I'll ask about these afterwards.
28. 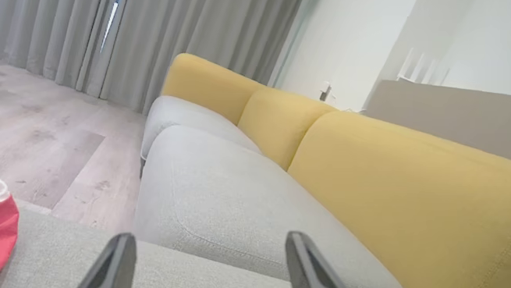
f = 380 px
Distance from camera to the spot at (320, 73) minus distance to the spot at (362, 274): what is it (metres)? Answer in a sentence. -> The depth of the spot at (320, 73) minus the depth of the spot at (362, 274) comes out to 2.03 m.
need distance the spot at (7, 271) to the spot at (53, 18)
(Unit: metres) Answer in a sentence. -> Between the spot at (7, 271) and the spot at (53, 18), the distance is 3.70 m.
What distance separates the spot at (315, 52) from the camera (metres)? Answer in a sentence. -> The estimated depth of the spot at (315, 52) from the camera is 3.04 m.
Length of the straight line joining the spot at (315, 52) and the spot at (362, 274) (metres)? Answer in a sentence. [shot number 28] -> Measured in 3D, the distance from the spot at (315, 52) to the spot at (362, 274) is 2.46 m.
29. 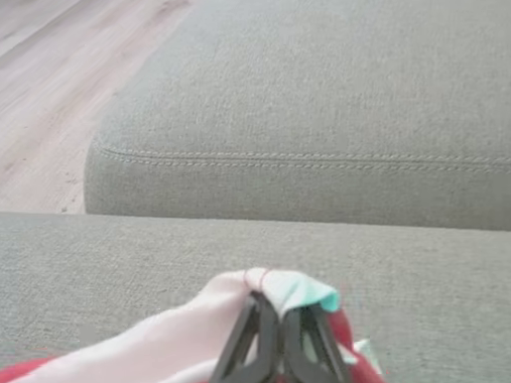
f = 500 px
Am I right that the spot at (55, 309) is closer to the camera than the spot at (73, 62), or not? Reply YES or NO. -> YES
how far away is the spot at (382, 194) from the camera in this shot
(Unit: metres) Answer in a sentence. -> The spot at (382, 194) has a depth from the camera of 0.37 m.
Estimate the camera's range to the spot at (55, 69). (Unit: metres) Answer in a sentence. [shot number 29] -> The spot at (55, 69) lies at roughly 1.58 m from the camera.
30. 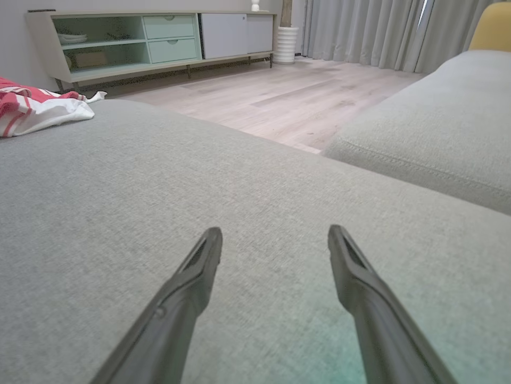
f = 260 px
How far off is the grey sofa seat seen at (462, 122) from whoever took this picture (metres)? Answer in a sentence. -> The z-distance from the camera to the grey sofa seat seen at (462, 122) is 0.42 m.
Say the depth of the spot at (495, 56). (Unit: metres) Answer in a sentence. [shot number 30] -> The range from the camera to the spot at (495, 56) is 1.38 m.
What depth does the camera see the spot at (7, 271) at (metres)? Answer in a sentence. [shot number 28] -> The distance between the lens and the spot at (7, 271) is 0.27 m.
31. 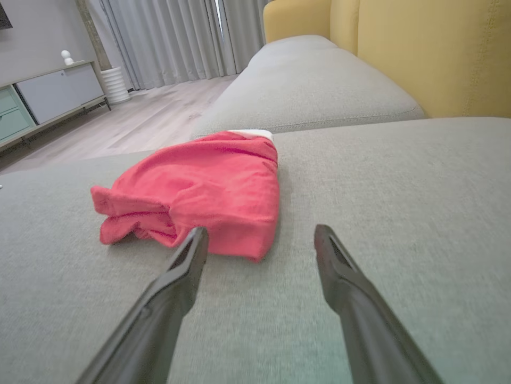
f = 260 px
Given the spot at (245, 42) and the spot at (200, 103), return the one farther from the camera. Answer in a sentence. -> Comparing how far the spot at (245, 42) and the spot at (200, 103) are from the camera, the farther is the spot at (245, 42).
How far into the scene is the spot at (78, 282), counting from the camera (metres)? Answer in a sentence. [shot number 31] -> Seen from the camera, the spot at (78, 282) lies at a depth of 0.21 m.
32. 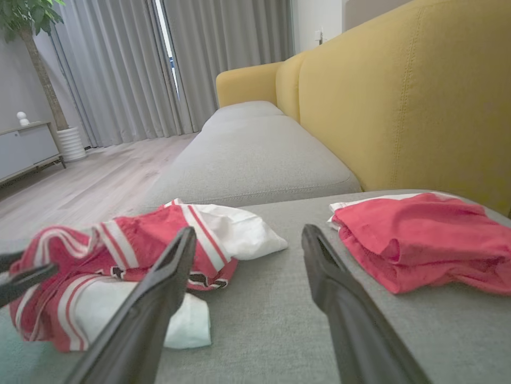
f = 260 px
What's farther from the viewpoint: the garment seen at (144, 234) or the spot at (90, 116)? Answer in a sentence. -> Between the garment seen at (144, 234) and the spot at (90, 116), the object deeper in the scene is the spot at (90, 116).
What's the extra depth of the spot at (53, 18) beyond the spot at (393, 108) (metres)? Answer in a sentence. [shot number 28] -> From the camera, the spot at (53, 18) is more distant than the spot at (393, 108) by 1.51 m.
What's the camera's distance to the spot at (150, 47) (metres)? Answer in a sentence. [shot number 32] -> Judging by eye, the spot at (150, 47) is 3.38 m from the camera.
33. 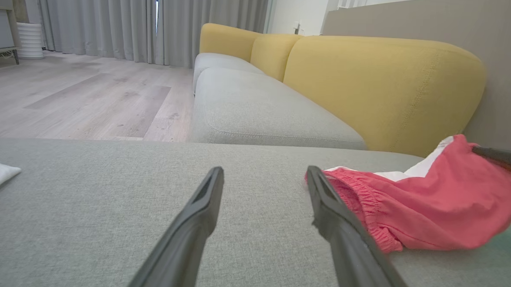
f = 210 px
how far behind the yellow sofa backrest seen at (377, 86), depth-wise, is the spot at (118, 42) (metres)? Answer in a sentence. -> Behind the yellow sofa backrest seen at (377, 86), at a greater camera distance, sits the spot at (118, 42), by 2.39 m.
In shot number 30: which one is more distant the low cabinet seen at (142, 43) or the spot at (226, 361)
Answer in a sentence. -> Of the low cabinet seen at (142, 43) and the spot at (226, 361), the one farther from the camera is the low cabinet seen at (142, 43).
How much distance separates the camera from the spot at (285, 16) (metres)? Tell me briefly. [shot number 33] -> The depth of the spot at (285, 16) is 2.57 m.
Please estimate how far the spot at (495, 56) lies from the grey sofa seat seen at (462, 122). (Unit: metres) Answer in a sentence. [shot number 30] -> The distance separating the spot at (495, 56) and the grey sofa seat seen at (462, 122) is roughly 1.52 m.
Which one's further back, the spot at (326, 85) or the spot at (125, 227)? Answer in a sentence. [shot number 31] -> Comparing the spot at (326, 85) with the spot at (125, 227), the object at greater depth is the spot at (326, 85).
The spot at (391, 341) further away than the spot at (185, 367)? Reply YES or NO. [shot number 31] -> NO
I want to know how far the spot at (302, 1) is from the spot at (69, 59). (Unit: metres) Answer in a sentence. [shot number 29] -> Between the spot at (302, 1) and the spot at (69, 59), the distance is 1.25 m.
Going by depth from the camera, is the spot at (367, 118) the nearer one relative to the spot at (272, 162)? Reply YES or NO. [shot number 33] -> NO
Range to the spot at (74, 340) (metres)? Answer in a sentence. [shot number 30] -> In camera coordinates, the spot at (74, 340) has a depth of 0.11 m.
